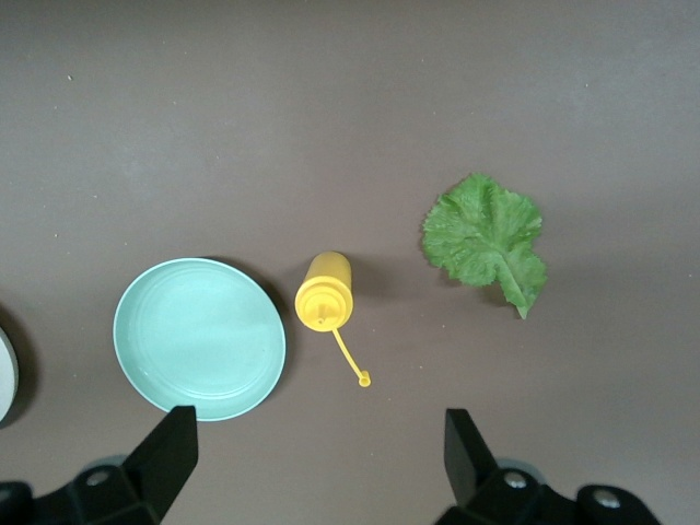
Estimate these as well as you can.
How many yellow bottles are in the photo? There is one yellow bottle.
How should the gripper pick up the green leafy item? Grip it gently so that the thin, soft leaf doesn't tear or get crushed.
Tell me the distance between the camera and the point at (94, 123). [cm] 45.7 centimeters
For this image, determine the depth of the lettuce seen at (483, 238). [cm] 46.1 centimeters
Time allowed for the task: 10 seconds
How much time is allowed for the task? The time allowed for the task is 10 seconds.
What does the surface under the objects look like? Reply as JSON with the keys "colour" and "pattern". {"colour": "grey", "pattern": "plain"}
